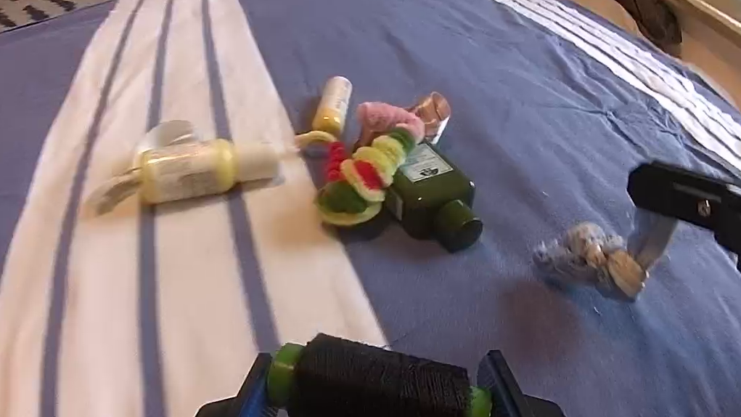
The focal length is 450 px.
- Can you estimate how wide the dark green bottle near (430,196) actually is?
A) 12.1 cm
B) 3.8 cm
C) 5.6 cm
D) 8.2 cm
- C
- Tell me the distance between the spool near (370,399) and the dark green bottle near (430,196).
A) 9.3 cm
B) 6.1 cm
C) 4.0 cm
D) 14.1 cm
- D
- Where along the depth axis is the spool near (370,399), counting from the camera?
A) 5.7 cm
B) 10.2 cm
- B
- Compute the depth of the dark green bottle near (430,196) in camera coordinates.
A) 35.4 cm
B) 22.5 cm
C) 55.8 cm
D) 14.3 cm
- B
